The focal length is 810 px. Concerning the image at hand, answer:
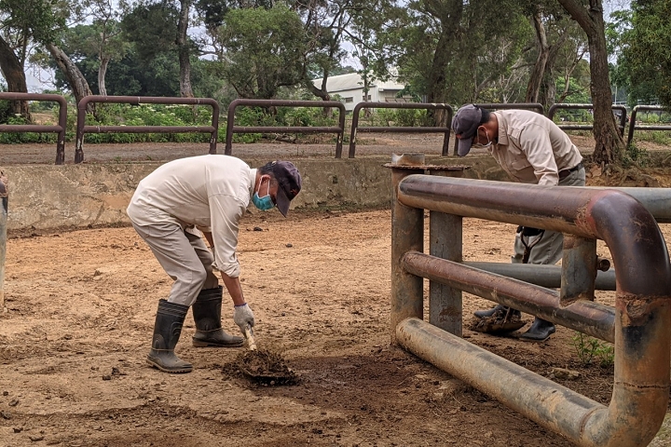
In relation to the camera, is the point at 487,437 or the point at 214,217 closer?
the point at 487,437

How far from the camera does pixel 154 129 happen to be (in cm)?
1029

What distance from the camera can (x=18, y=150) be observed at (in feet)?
41.3

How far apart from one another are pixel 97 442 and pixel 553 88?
32.7 metres

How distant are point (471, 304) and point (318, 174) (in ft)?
18.4

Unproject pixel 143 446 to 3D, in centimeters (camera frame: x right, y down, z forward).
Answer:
(-79, 93, 336)

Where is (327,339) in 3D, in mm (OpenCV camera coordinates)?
(-51, 748, 5227)

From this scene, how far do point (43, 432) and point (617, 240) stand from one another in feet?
8.27

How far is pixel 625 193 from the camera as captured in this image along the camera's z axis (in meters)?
2.50

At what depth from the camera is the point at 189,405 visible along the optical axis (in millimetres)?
3863

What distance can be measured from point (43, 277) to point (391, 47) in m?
21.3

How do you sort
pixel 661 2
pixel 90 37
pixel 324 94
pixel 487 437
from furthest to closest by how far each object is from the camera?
pixel 90 37 > pixel 324 94 > pixel 661 2 > pixel 487 437

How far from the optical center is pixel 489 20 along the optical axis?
22125 millimetres

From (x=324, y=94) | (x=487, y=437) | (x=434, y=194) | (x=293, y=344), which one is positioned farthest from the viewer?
(x=324, y=94)

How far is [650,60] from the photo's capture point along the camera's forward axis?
549 inches

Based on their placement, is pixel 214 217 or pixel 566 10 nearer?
pixel 214 217

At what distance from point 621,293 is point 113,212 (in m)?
8.49

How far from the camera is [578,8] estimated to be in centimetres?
1372

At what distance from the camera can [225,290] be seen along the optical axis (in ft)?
22.0

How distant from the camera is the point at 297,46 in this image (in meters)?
23.5

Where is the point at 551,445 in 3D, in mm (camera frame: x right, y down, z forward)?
(896, 923, 3365)

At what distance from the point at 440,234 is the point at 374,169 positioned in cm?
768

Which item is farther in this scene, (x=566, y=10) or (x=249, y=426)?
(x=566, y=10)
